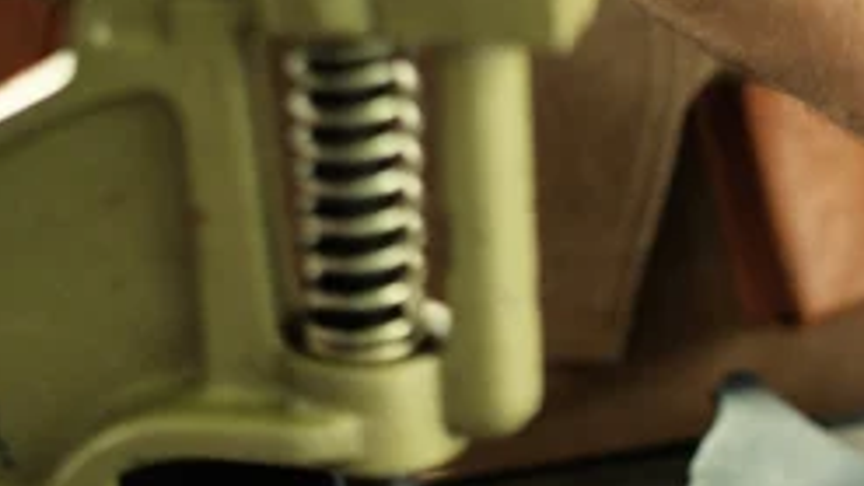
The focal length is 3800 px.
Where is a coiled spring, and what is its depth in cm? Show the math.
Pixel: (358, 201)
Edge pixels: (348, 43), (369, 361)
Size in the image = √((369 − 348)² + (361 − 43)²) = 319 px
Real size ≈ 6.8 cm
Depth = focal length × real size ÷ size in the image = 3800 × 6.8 ÷ 319 = 81.0 cm
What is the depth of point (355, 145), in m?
0.800
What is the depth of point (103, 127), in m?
0.829
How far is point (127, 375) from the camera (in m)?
0.851
